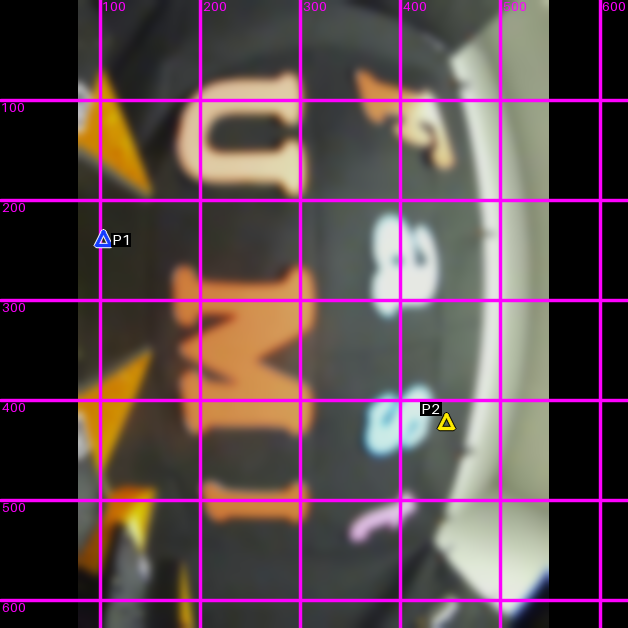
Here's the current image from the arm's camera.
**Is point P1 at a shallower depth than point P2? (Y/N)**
Y

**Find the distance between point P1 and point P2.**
117.0 cm

